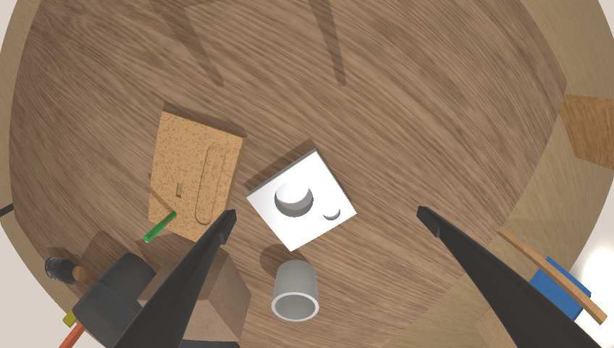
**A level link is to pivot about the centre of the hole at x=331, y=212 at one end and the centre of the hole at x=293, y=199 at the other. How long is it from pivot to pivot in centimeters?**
About 4.0 cm.

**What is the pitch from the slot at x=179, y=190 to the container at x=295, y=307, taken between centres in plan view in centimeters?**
About 17.2 cm.

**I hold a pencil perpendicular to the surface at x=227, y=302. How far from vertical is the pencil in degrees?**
About 90 deg.

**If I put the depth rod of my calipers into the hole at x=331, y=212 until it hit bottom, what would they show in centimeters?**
About 0.5 cm.

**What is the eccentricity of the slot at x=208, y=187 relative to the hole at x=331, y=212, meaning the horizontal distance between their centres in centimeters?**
About 12.7 cm.

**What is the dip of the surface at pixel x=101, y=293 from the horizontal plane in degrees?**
About 0 deg.

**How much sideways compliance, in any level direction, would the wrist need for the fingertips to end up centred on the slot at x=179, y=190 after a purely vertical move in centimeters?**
About 15.0 cm.

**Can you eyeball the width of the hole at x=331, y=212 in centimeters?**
About 1.8 cm.

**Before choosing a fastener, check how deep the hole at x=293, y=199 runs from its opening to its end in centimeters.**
About 1.7 cm.

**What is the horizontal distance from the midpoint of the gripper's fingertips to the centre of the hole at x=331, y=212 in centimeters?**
About 5.0 cm.

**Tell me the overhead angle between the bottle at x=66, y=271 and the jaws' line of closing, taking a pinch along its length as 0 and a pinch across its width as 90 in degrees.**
About 11 deg.

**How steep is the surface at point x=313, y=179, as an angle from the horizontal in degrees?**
About 0 deg.

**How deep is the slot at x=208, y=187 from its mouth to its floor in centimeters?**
About 0.3 cm.

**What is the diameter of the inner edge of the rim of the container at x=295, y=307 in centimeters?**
About 4.3 cm.

